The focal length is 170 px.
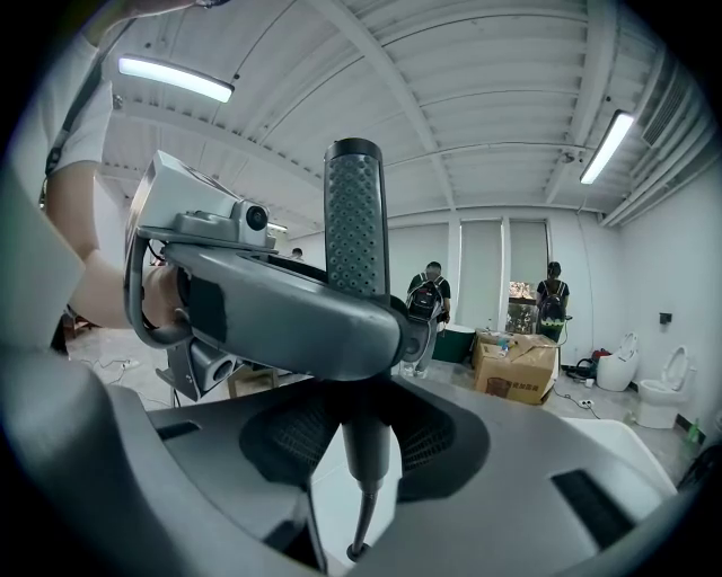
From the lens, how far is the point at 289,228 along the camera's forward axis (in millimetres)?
5770

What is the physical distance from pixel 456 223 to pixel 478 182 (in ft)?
3.534

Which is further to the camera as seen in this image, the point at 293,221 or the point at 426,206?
the point at 293,221

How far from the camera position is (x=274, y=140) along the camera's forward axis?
6.820 ft

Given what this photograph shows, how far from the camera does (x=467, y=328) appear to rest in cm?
291.0

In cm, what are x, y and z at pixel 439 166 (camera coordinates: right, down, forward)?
(123.4, -191.3, 218.8)

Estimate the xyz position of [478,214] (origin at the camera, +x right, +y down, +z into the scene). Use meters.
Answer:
(2.657, -1.663, 3.203)

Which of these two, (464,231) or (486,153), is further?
(464,231)

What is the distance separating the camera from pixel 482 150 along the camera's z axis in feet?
6.019

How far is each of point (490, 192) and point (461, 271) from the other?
5.974ft

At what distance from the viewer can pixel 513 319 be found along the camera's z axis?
2836 millimetres

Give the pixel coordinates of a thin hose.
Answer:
[362, 524]

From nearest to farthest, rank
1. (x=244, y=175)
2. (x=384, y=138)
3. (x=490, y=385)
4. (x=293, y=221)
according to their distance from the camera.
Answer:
1. (x=490, y=385)
2. (x=384, y=138)
3. (x=244, y=175)
4. (x=293, y=221)

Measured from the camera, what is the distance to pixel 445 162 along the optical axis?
232.5cm

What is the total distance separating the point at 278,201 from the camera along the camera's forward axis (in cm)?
418.2

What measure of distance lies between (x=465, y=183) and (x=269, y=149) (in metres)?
3.680

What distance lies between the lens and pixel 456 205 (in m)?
3.260

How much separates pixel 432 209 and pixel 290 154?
10.420 ft
